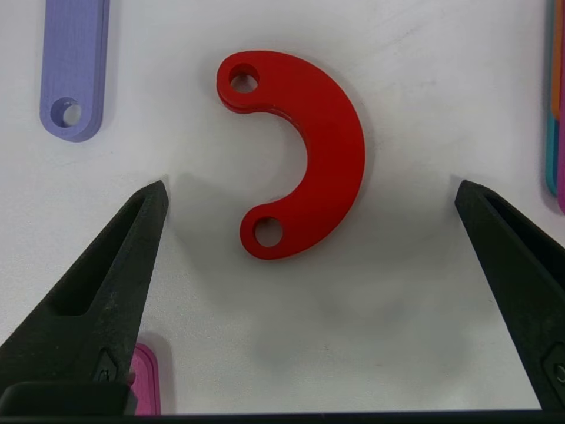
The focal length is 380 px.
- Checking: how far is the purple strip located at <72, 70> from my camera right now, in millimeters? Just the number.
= 124
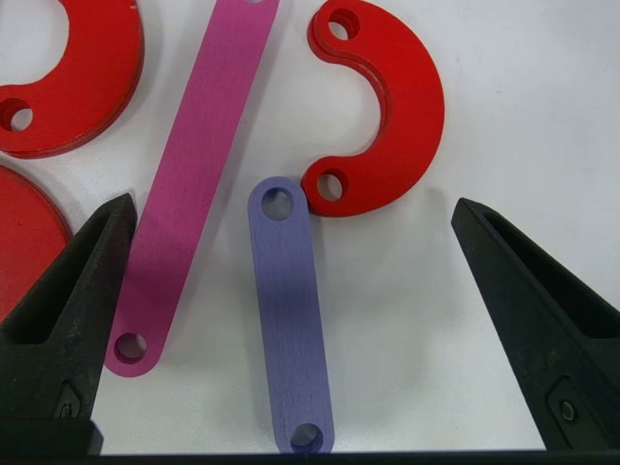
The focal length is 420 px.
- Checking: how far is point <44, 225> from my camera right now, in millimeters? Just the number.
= 107
